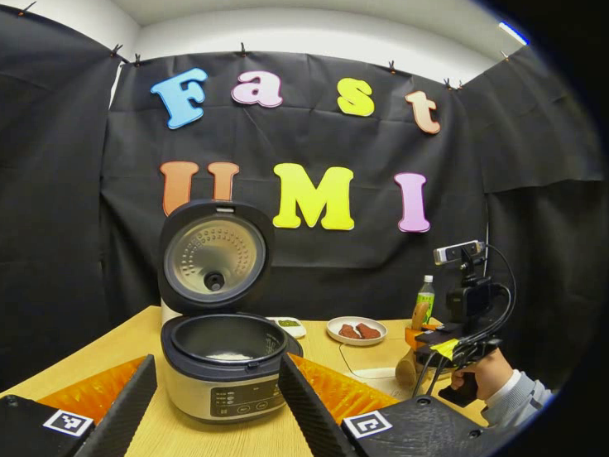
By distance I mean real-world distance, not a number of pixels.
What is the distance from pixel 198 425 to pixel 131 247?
2.754 feet

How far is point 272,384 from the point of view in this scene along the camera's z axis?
0.314 m

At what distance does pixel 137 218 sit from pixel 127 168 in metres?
0.252

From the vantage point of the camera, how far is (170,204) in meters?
0.908

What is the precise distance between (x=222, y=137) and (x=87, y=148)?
570mm

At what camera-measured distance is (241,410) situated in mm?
294

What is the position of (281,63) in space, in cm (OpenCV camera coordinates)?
(-3.7, -93.7, 108.4)

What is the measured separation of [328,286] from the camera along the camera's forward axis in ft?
3.417

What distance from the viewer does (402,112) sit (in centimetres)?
118.8

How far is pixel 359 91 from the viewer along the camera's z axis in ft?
3.817

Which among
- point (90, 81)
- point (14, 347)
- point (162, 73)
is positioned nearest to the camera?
point (14, 347)

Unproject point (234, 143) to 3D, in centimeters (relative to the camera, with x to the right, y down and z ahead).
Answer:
(-26.3, -39.5, 99.3)

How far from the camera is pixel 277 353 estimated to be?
0.358 m

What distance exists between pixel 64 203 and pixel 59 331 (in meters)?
0.568

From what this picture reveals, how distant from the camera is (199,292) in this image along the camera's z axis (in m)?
0.470

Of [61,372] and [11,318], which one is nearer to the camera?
[61,372]

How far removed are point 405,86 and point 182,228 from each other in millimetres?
1480

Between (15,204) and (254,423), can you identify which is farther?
(15,204)

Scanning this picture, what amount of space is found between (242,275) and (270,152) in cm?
68.5

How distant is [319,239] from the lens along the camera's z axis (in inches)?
41.28

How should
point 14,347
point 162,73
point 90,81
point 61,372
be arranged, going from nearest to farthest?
point 61,372, point 14,347, point 90,81, point 162,73

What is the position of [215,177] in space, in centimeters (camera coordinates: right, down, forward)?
(-33.4, -22.9, 96.2)

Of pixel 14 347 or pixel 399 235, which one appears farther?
pixel 399 235
